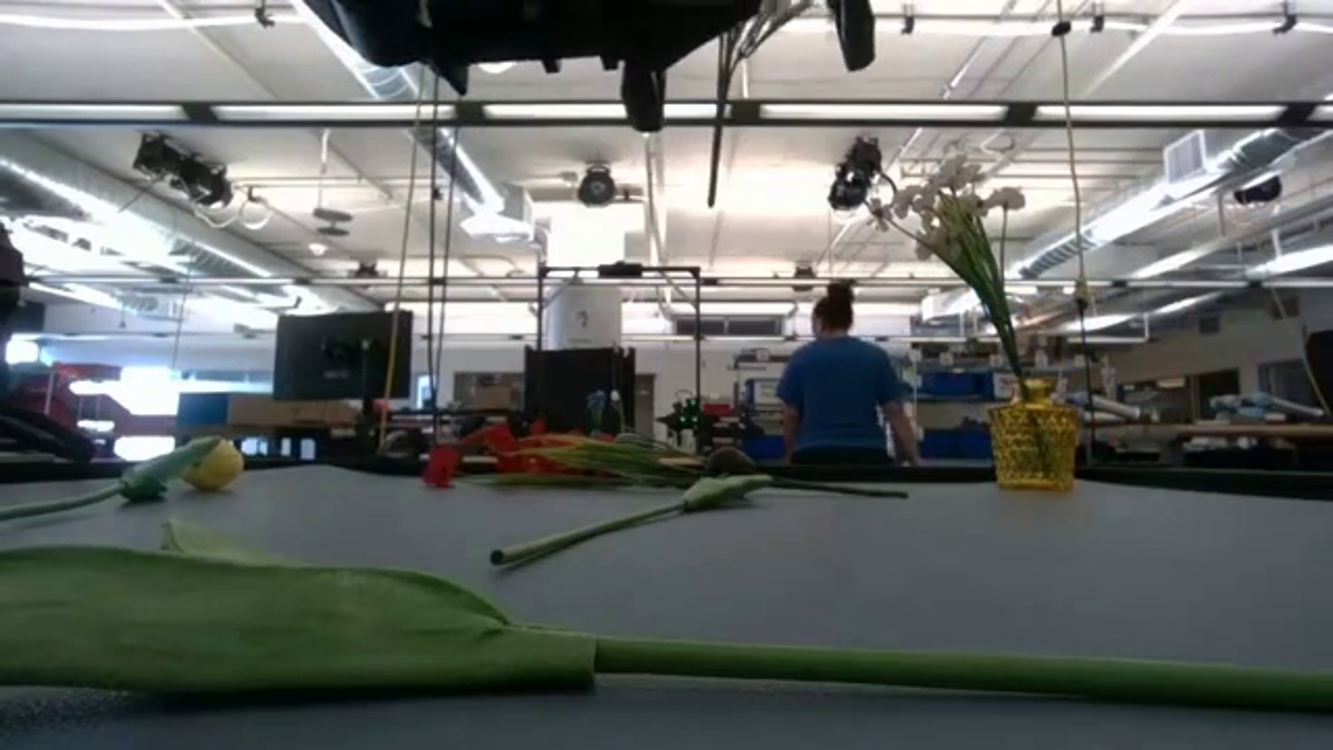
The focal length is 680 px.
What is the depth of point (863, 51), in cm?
49.0
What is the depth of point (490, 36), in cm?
44.7
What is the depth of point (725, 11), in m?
0.447
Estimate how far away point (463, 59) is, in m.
0.467
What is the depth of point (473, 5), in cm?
43.8
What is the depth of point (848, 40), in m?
0.482
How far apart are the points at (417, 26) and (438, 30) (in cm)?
2.3
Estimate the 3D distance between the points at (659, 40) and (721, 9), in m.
0.046
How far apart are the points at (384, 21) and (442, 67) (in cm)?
4.3
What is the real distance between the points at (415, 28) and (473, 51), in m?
0.042
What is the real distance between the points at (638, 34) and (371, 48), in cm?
18.1
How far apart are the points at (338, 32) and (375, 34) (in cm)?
4.5
